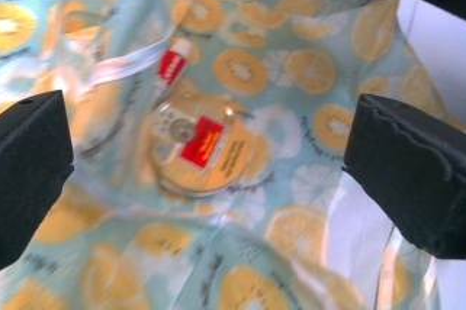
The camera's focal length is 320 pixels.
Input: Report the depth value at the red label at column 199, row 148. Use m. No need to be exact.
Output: Approx. 0.21 m.
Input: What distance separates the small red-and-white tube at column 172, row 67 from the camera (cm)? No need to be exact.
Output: Approx. 24 cm.
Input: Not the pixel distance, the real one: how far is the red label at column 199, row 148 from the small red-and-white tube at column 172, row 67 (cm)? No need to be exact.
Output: Approx. 7 cm.
